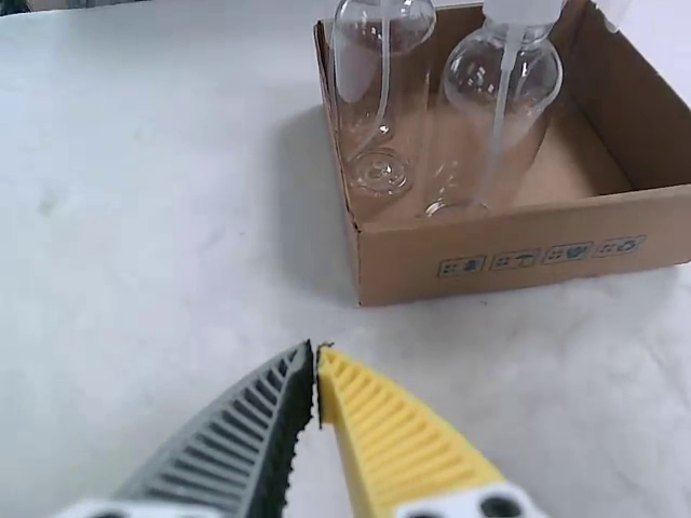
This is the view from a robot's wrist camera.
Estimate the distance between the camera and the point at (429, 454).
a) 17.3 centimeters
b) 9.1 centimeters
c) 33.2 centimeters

b

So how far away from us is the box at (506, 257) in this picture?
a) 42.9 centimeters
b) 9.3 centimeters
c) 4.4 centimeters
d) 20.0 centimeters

d

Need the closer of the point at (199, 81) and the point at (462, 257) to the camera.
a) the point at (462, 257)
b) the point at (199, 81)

a

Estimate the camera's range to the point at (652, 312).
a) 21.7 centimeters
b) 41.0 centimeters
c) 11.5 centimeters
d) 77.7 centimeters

a

